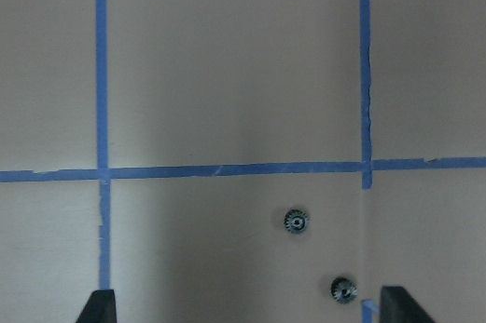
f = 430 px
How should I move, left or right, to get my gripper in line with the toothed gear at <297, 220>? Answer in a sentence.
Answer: The toothed gear at <297, 220> is positioned to the gripper's right.
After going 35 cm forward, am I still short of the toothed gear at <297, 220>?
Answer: no
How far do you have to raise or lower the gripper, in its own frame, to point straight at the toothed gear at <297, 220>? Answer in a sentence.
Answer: The TCP, moving up or down in the tool frame to center on the toothed gear at <297, 220>, needs to go 4.1 cm down.
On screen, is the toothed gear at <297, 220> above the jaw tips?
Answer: Yes.
